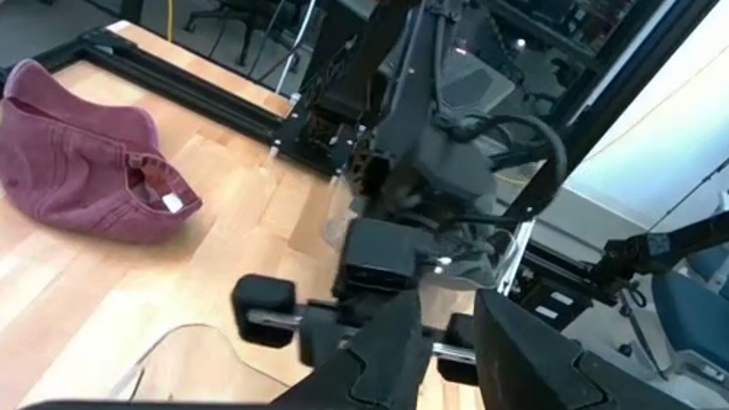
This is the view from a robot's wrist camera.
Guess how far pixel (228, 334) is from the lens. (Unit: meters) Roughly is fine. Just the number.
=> 0.50
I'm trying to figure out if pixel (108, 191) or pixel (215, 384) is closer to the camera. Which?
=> pixel (215, 384)
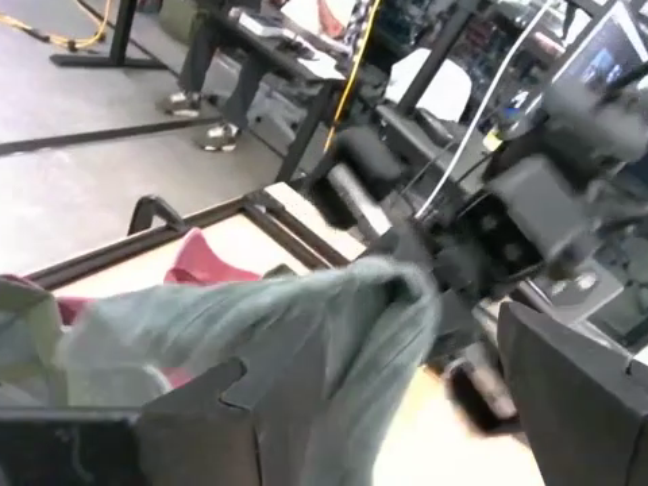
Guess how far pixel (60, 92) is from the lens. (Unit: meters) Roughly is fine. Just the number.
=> 2.38
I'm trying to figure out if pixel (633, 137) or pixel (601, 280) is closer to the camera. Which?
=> pixel (633, 137)
